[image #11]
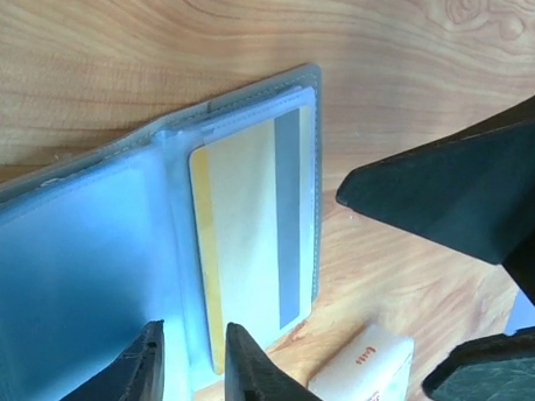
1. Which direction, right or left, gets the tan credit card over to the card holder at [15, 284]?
left
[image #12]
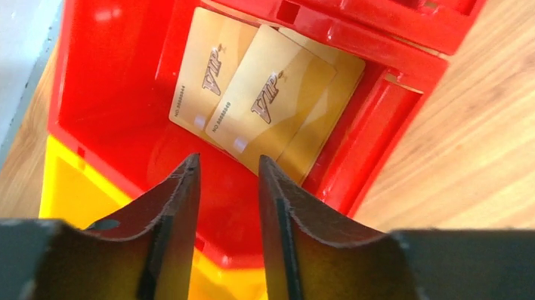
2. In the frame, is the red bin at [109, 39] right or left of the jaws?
left
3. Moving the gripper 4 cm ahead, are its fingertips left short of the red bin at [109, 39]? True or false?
true
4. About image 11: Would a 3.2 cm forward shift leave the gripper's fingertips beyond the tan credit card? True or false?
false
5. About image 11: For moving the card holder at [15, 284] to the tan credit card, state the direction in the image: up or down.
up
